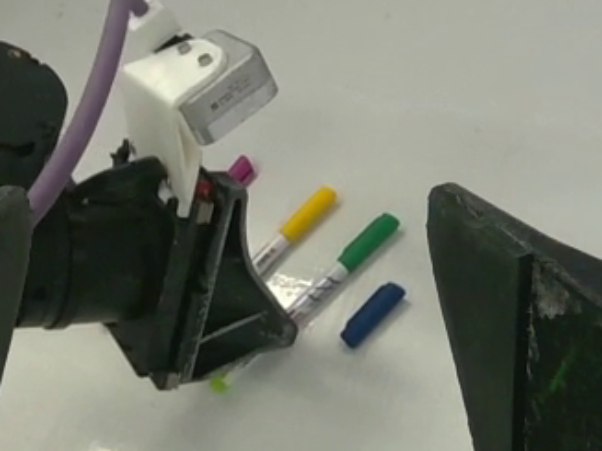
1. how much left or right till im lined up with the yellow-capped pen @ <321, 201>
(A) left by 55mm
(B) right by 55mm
B
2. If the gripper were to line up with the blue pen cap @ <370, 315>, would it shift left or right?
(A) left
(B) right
B
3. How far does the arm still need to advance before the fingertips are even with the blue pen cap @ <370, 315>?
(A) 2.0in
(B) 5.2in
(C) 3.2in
C
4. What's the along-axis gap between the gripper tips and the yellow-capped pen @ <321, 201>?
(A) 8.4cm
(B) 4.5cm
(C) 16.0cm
C
